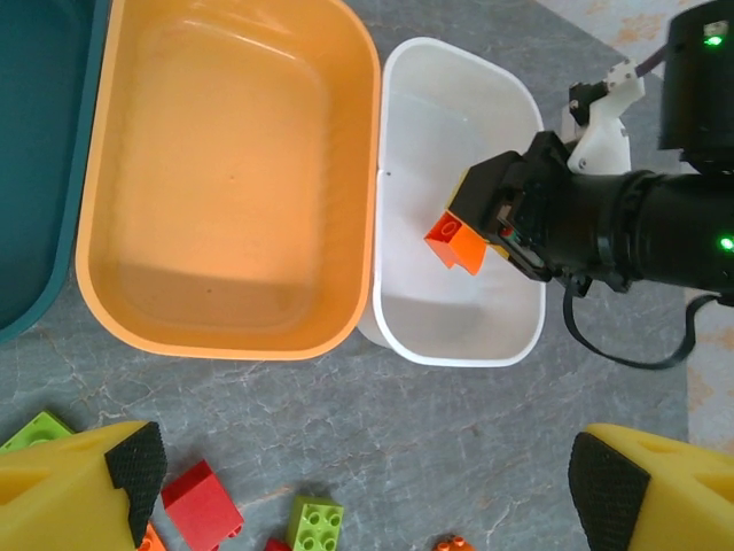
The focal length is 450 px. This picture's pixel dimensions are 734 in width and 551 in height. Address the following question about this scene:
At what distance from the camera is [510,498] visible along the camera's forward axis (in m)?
0.418

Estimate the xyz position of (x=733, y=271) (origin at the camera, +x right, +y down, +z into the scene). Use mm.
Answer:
(160, -2, 193)

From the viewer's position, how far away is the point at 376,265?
0.974ft

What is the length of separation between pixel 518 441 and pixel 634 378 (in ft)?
0.654

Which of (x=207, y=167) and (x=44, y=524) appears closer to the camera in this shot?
(x=44, y=524)

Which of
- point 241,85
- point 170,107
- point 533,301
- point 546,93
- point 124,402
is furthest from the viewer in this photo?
point 546,93

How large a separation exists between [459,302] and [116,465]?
355 mm

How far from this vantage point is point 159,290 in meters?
0.290

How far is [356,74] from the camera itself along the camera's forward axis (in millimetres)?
331

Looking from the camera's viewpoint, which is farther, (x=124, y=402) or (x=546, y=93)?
(x=546, y=93)

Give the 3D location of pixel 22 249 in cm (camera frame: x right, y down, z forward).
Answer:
(-19.6, -1.6, 25.8)

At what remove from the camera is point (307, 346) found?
0.276 metres

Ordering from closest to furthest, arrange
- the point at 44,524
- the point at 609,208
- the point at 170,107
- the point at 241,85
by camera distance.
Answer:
the point at 44,524 → the point at 609,208 → the point at 170,107 → the point at 241,85

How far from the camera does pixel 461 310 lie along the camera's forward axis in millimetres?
408

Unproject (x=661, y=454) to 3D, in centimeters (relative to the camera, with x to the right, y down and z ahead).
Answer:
(5.0, 3.0, 7.5)

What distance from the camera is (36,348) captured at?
0.260 m

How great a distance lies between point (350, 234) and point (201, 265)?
0.103m

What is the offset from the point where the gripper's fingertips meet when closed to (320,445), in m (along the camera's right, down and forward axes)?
(-0.032, 0.091, 0.242)

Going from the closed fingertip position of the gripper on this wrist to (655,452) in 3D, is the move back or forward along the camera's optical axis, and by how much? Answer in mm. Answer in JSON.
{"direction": "back", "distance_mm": 18}

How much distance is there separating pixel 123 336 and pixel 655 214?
10.54 inches

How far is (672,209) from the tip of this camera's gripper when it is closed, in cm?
19.7

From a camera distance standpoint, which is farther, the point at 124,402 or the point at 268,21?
the point at 268,21

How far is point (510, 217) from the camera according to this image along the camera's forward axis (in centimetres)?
26.3

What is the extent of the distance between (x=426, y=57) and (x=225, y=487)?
347mm

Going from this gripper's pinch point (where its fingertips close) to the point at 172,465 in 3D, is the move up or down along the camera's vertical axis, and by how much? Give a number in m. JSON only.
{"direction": "down", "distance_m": 0.086}

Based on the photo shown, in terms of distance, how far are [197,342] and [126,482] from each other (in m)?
0.181

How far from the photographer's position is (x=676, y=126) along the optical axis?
7.91 inches
